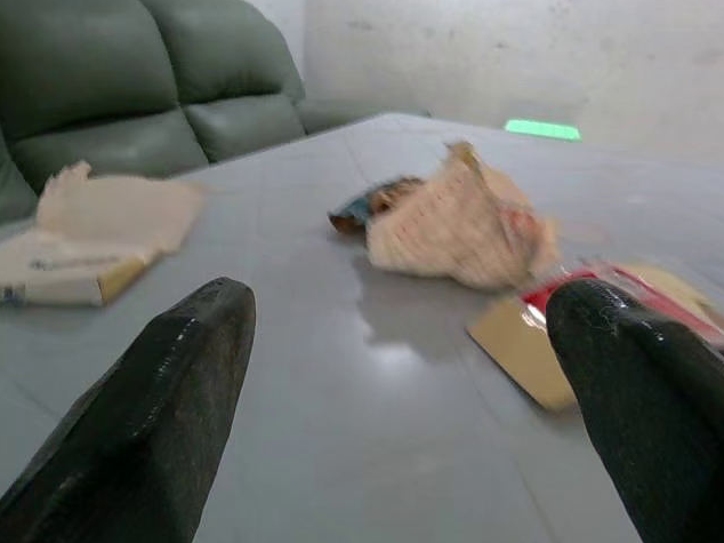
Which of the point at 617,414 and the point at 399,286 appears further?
the point at 399,286

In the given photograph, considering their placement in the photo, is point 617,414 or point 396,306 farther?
point 396,306

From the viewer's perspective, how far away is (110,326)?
255mm

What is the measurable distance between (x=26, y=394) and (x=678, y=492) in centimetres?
24.3

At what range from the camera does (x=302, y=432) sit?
0.632ft

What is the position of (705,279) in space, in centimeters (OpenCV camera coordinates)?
(24.3, 0.6, 32.9)

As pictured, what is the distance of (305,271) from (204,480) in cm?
25.0

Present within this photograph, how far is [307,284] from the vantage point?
1.000 ft

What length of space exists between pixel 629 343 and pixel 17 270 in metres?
0.348

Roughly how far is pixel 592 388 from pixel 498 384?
0.144 m

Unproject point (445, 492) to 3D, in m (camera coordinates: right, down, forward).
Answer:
(0.031, 0.081, 0.171)

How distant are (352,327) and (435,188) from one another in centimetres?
11.3

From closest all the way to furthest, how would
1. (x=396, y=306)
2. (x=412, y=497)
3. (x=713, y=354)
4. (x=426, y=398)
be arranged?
(x=713, y=354)
(x=412, y=497)
(x=426, y=398)
(x=396, y=306)

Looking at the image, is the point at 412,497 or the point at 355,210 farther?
the point at 355,210

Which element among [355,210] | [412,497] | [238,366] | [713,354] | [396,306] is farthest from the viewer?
[355,210]

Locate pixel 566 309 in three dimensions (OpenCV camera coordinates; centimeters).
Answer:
(4.1, 0.8, 9.4)

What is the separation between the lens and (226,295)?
8.9cm

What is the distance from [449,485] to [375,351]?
84mm

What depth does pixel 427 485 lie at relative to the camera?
173 mm

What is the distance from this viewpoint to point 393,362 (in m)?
0.236

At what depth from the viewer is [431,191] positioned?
0.309 metres

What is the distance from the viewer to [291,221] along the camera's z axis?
40.2 centimetres

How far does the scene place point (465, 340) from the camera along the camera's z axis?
254mm
